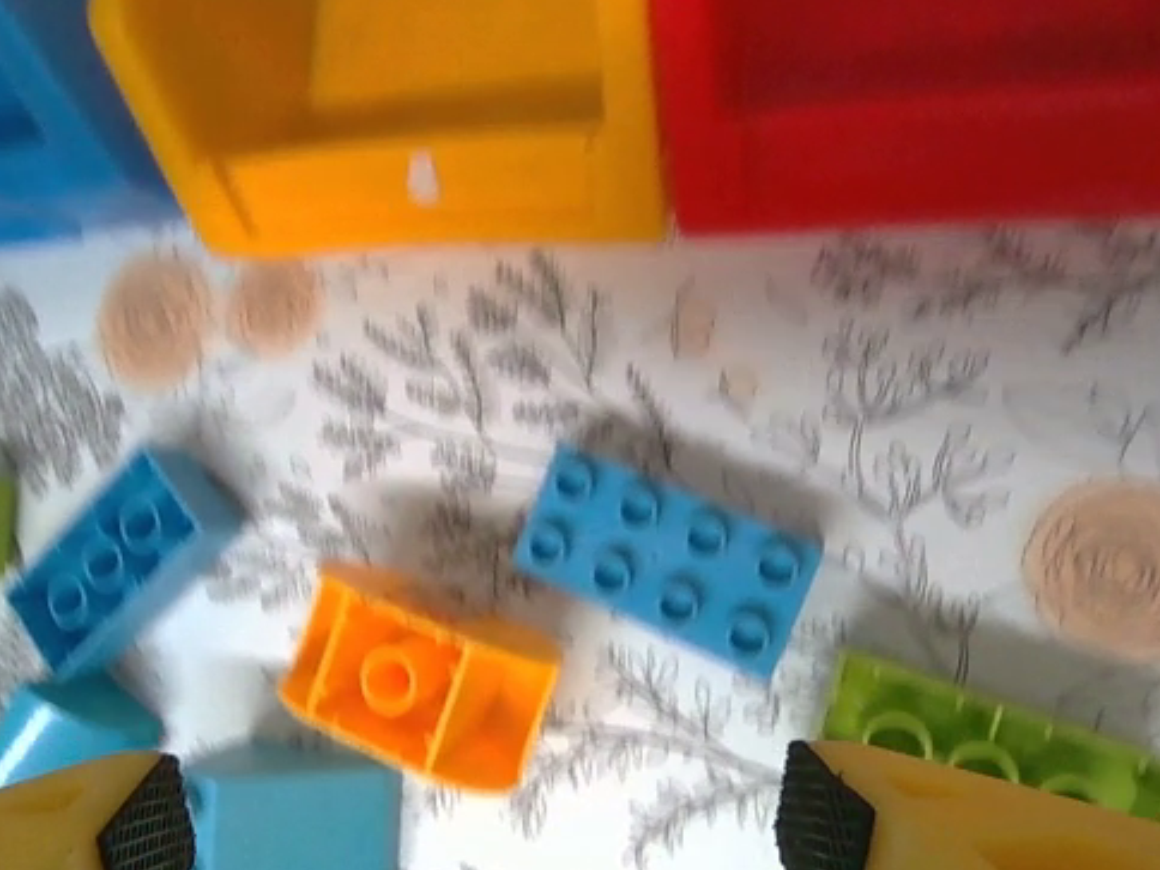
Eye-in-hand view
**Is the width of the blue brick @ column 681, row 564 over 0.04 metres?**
No

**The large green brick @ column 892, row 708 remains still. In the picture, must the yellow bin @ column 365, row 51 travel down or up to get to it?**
Down

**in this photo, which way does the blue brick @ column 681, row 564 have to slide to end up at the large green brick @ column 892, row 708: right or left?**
Right

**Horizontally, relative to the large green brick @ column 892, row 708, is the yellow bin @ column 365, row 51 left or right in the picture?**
Left

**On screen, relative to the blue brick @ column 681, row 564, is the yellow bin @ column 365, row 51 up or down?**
Up

